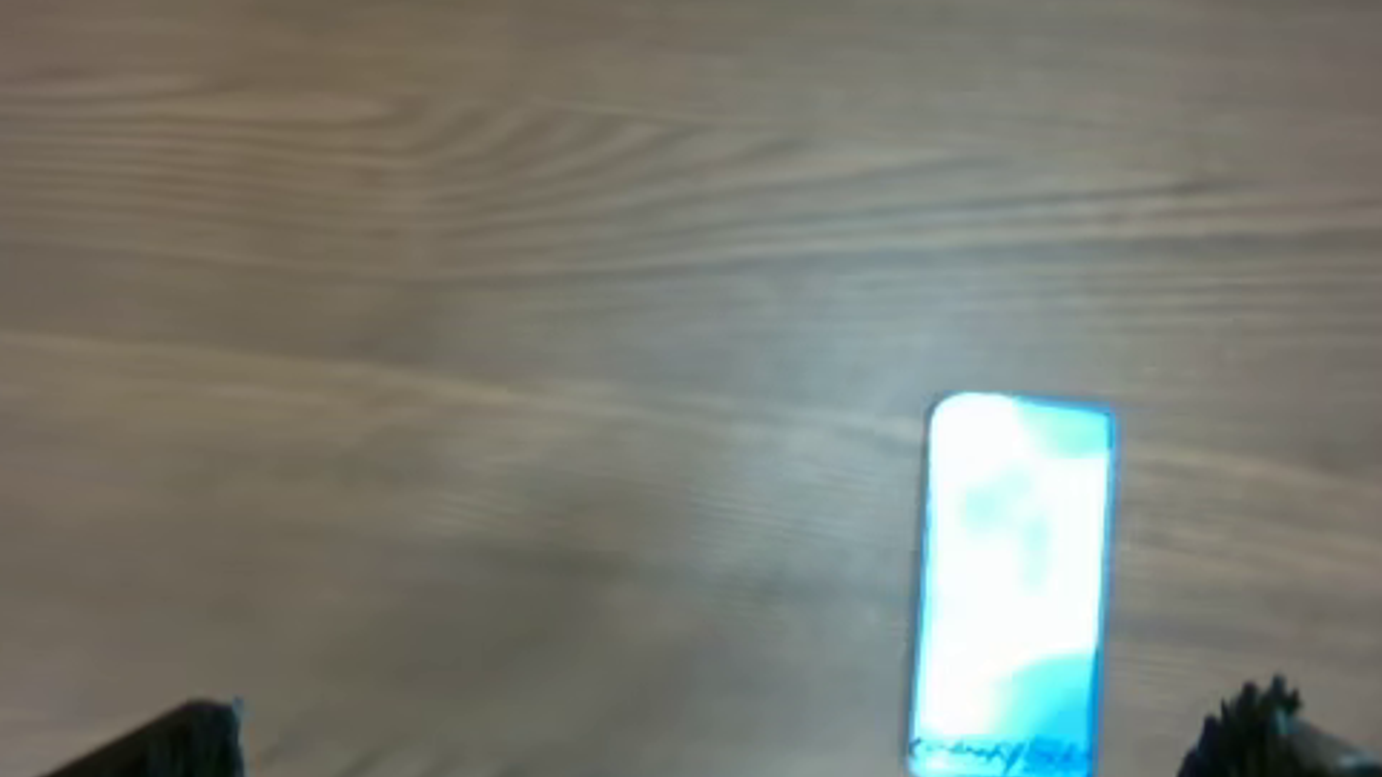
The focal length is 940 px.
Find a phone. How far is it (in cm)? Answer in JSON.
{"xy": [1019, 451], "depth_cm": 39.3}
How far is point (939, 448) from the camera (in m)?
0.396
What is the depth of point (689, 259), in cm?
41.3
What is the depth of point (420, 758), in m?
0.395
